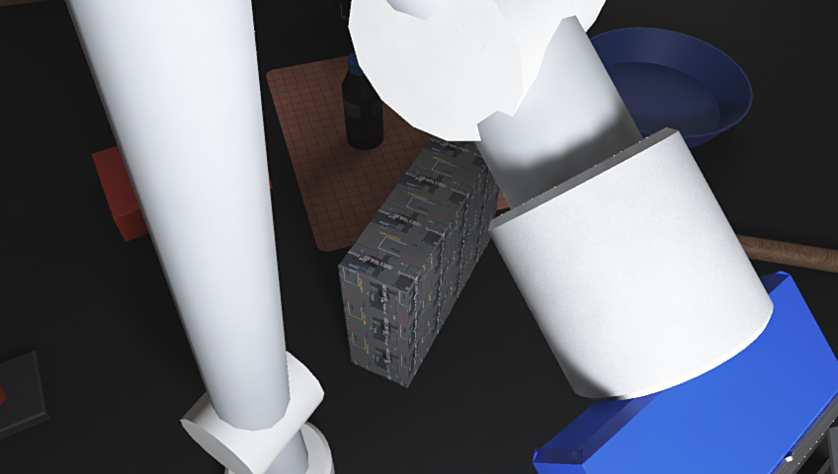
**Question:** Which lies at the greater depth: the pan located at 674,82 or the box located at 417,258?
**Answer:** The pan.

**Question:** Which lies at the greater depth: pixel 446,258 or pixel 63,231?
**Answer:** Pixel 63,231.

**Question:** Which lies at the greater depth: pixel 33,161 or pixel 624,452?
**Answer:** Pixel 33,161.

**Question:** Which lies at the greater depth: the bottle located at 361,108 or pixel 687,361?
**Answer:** The bottle located at 361,108.

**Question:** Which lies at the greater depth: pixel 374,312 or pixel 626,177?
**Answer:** Pixel 374,312.

